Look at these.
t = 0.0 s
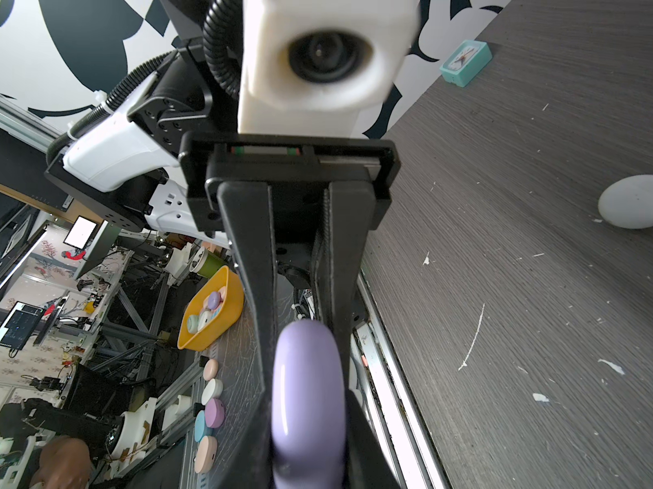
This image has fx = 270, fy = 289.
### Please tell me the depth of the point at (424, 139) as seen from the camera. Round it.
I'd estimate 0.53 m.

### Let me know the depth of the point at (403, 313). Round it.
The depth is 0.40 m.

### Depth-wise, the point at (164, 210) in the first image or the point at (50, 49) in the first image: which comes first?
It's the point at (164, 210) in the first image.

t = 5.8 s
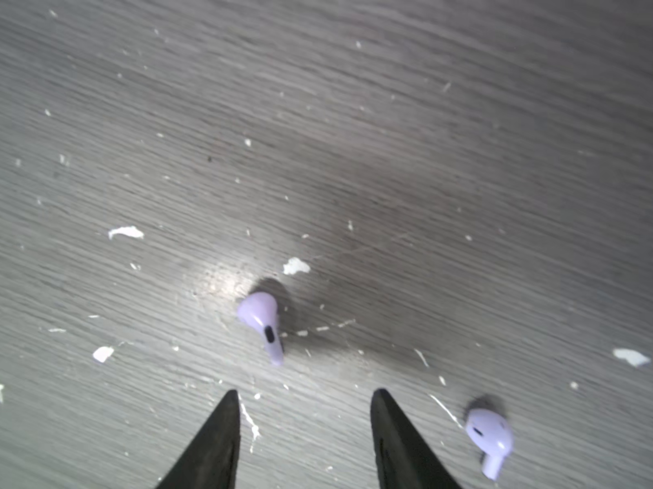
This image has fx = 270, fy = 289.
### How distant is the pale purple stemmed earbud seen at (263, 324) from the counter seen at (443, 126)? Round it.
Roughly 0.10 m in a straight line.

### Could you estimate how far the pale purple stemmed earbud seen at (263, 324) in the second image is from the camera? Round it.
Close to 0.11 m.

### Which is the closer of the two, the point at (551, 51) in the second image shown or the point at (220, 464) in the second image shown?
The point at (220, 464) in the second image shown sits closer.

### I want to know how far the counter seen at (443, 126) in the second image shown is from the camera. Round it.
The camera is 0.10 m from the counter seen at (443, 126) in the second image shown.

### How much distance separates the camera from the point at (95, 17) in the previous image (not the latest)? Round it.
That's 0.44 m.

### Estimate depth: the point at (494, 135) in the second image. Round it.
It's about 0.10 m away.

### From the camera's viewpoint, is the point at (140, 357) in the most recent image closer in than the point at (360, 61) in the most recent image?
no

